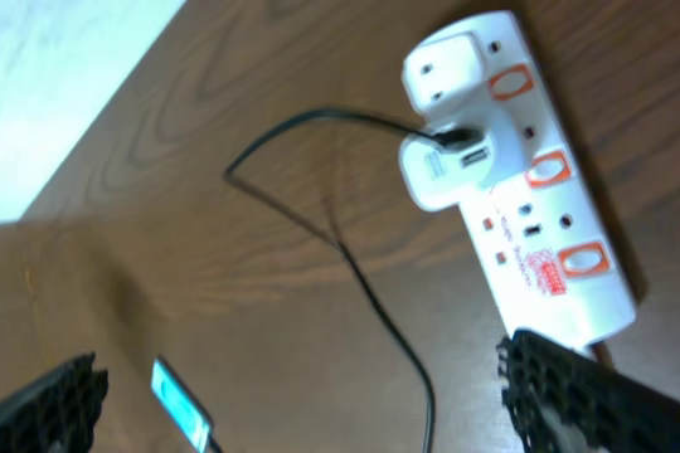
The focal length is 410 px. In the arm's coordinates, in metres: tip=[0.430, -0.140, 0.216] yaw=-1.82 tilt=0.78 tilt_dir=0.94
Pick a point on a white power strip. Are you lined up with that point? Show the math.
White power strip: pixel (545, 252)
Spot straight below the gripper: (517, 244)
Gap right in the picture: about 0.015 m
Gap up in the picture: about -0.002 m
Picture right, in the arm's axes = (cos(yaw), sin(yaw)) = (cos(-1.82), sin(-1.82)) = (-0.247, -0.969)
Picture up, in the arm's axes = (-sin(yaw), cos(yaw)) = (0.969, -0.247)
Move = gap right * picture right + gap up * picture up = 0.015 * (-0.247, -0.969) + (-0.002) * (0.969, -0.247) = (-0.006, -0.014) m
Target = tip + move = (0.430, -0.140) + (-0.006, -0.014) = (0.424, -0.154) m
Distance to move = sqrt((-0.006)^2 + (-0.014)^2) = 0.015 m
Lined up (within 0.02 m)? 0.015 < 0.02, so yes
